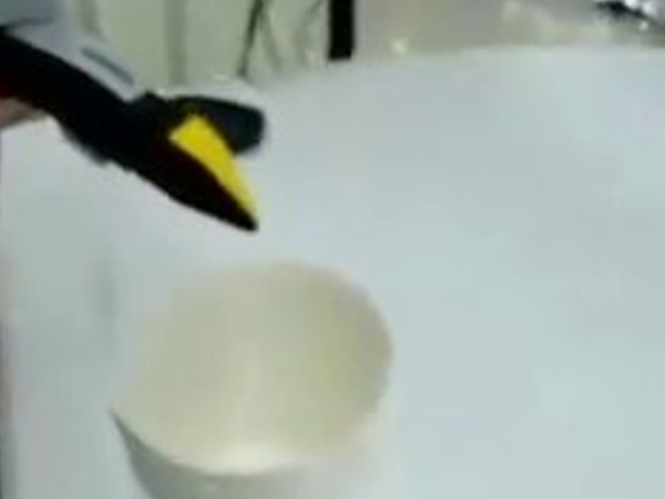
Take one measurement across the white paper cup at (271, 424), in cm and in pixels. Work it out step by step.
Actual size ≈ 6.2 cm
Edge pixels: (120, 384), (365, 449)
Size in pixels = √((365 − 120)² + (449 − 384)²) = 253 px
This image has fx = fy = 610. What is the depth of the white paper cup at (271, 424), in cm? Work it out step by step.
Distance from the camera = focal length × actual size ÷ size in pixels = 610 × 6.2 ÷ 253 = 14.9 cm
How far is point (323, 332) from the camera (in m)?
0.16
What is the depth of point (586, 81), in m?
0.56
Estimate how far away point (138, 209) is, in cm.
39.3
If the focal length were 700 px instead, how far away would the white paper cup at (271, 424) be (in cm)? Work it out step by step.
Distance from the camera = focal length × actual size ÷ size in pixels = 700 × 6.2 ÷ 253 = 17.2 cm
